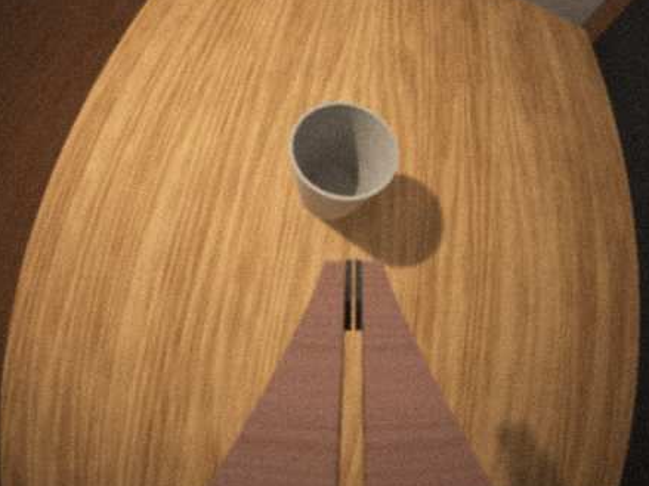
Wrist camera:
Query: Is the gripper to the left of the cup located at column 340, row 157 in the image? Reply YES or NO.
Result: NO.
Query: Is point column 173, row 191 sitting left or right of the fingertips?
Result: left
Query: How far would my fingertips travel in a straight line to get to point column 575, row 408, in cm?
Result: 41.1
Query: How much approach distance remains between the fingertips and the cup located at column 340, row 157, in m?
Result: 0.246
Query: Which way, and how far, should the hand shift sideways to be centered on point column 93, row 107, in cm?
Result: left: 30.6
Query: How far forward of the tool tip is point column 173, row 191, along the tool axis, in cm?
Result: 21.1
